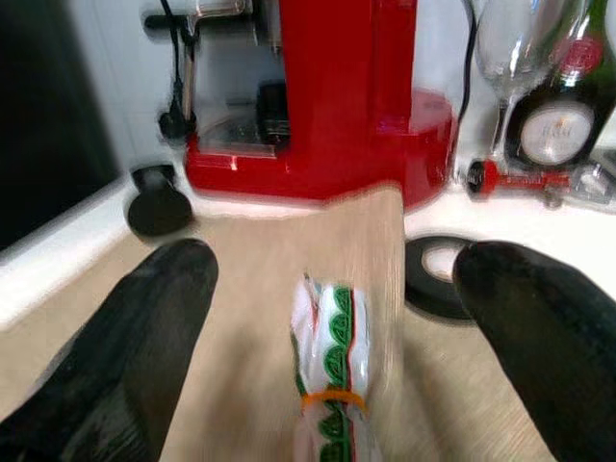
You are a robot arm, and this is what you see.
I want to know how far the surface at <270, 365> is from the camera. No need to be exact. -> around 19 cm
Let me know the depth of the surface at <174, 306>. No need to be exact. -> around 8 cm
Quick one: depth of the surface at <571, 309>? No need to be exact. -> around 6 cm
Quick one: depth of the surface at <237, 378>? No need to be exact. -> around 18 cm
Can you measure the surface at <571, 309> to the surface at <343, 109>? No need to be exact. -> around 28 cm
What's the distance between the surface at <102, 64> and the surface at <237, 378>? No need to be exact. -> around 58 cm
